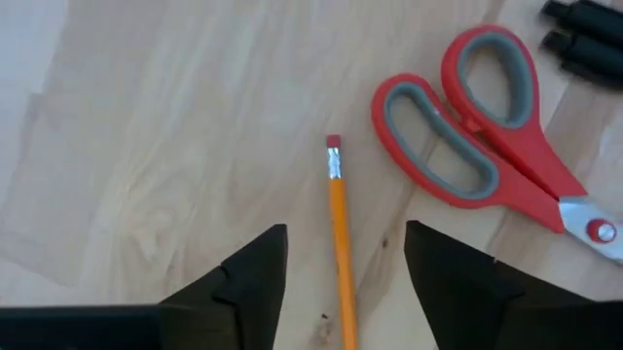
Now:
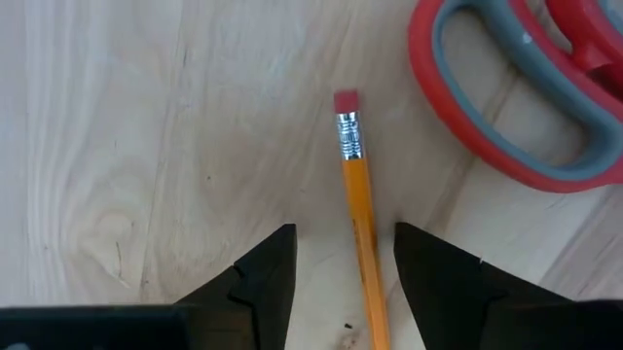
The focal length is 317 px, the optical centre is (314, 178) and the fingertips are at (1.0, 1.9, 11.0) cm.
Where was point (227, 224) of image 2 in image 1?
[244, 223]
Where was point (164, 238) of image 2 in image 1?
[195, 232]
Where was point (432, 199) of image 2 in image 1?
[389, 211]
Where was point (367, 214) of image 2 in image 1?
[342, 218]
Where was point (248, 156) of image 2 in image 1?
[266, 174]
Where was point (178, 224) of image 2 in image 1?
[207, 222]
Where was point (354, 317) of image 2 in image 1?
[329, 308]
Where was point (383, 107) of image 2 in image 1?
[356, 148]
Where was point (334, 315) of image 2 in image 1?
[313, 306]
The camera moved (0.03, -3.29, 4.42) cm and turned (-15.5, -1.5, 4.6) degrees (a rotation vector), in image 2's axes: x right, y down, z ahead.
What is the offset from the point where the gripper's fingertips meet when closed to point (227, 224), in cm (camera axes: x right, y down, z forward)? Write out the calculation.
Same point in image 1: (244, 223)
Lens distortion: small
Without the rotation = (244, 223) rotated by (15.5, 1.5, -4.6) degrees = (253, 142)
Parallax in y = 142 - 224 = -82 px
Pixels from centre = 142 - 178 = -36 px
Depth = (focal length * move down - pixels from centre * move ahead) / parallax = (317 * (-3.29) - (-36) * 4.42) / (-82) = (-1042.93 - (-159.12)) / (-82) = -883.81 / (-82) = 10.8 cm
Right of the camera = (x - centre x) * depth / focal length = (227 - 314) * 10.8 / 317 = -3.0 cm
Down from the camera = (y - centre y) * depth / focal length = (224 - 178) * 10.8 / 317 = 1.6 cm
Offset = (right, down, depth) - fingertips = (-3.0, 1.6, 10.8) - (1.0, 1.9, 11.0) = (-4.0, -0.3, -0.2) cm
Between the fingers? maybe
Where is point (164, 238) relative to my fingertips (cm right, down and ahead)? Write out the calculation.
Same point in image 1: (195, 232)
Lens distortion: small
Without the rotation = (195, 232) rotated by (15.5, 1.5, -4.6) degrees = (207, 154)
Parallax in y = 154 - 238 = -84 px
Pixels from centre = 154 - 178 = -24 px
Depth = (focal length * move down - pixels from centre * move ahead) / parallax = (317 * (-3.29) - (-24) * 4.42) / (-84) = (-1042.93 - (-106.08)) / (-84) = -936.85 / (-84) = 11.2 cm
Right of the camera = (x - centre x) * depth / focal length = (164 - 314) * 11.2 / 317 = -5.3 cm
Down from the camera = (y - centre y) * depth / focal length = (238 - 178) * 11.2 / 317 = 2.1 cm
Offset = (right, down, depth) - fingertips = (-5.3, 2.1, 11.2) - (1.0, 1.9, 11.0) = (-6.3, 0.2, 0.2) cm
Between the fingers? no
